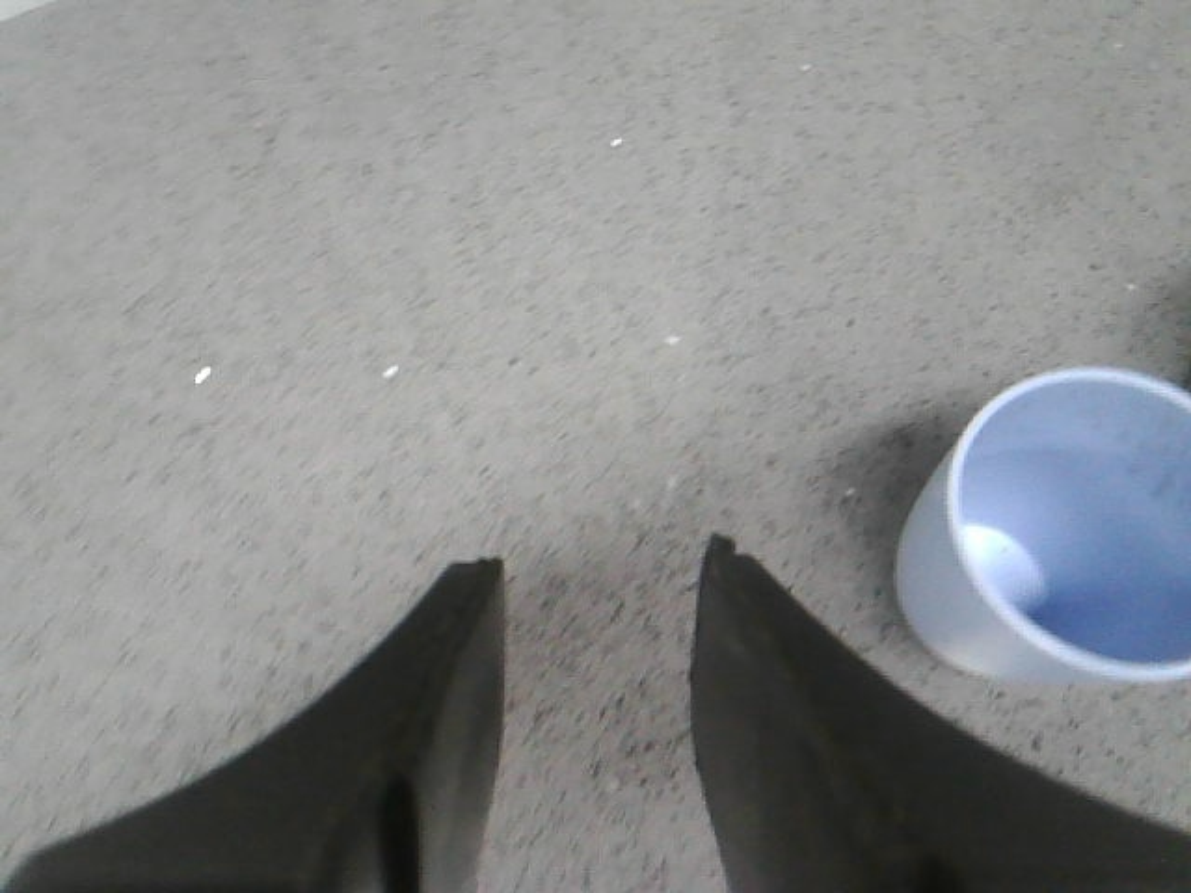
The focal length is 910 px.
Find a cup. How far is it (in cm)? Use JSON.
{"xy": [1044, 549], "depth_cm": 30.7}
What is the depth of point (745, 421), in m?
0.345
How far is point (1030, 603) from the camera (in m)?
0.311
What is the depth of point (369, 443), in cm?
34.8
